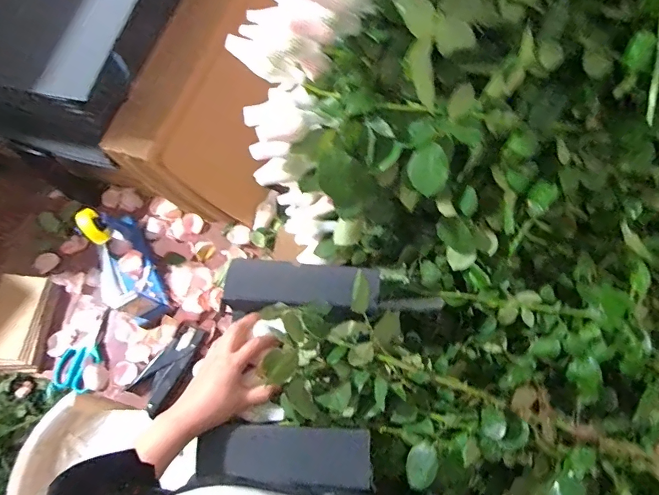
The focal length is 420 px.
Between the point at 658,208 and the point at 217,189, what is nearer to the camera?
the point at 658,208

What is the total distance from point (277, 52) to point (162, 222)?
0.48 meters

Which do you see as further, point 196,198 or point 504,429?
point 196,198

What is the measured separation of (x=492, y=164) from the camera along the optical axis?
1.623 feet

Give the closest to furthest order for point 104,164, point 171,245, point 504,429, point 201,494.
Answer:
1. point 201,494
2. point 504,429
3. point 104,164
4. point 171,245

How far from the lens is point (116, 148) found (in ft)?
2.15

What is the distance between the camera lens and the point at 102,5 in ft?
2.04

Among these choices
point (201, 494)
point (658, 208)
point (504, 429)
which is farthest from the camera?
point (658, 208)

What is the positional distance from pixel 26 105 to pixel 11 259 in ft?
1.02

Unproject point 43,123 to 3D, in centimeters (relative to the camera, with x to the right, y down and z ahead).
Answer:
(-49.9, -21.9, 78.7)

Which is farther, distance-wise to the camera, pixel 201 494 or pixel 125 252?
pixel 125 252

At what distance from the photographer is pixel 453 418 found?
532 millimetres

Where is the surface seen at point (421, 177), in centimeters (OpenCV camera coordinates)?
(9.9, -7.4, 43.8)

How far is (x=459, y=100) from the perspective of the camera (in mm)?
457

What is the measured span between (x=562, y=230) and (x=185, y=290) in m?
0.63

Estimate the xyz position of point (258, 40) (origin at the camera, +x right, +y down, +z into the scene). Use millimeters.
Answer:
(-71, -212, 438)

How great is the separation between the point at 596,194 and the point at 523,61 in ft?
0.77

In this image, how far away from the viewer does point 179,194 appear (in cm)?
75.8

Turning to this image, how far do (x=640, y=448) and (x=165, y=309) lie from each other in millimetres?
733

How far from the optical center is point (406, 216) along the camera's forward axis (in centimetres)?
62.1

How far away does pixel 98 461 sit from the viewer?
322 millimetres

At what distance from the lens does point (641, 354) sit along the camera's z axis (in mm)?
559

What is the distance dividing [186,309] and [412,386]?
42.7cm
